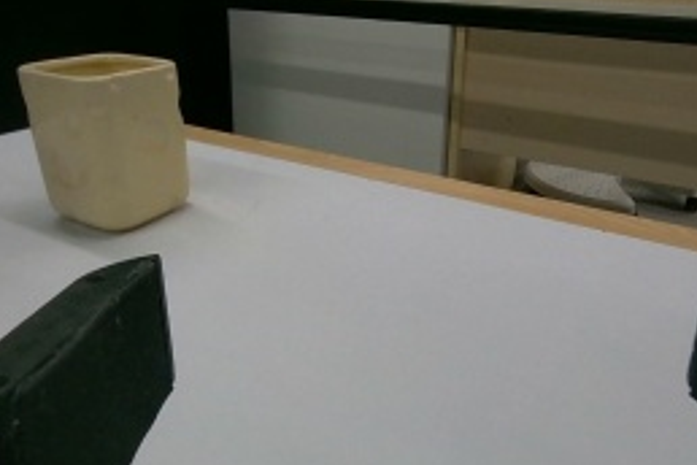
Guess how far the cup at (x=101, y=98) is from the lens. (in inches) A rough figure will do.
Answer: The depth is 14 in.
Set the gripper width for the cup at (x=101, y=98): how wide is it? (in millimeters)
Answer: Looks like 96 mm.
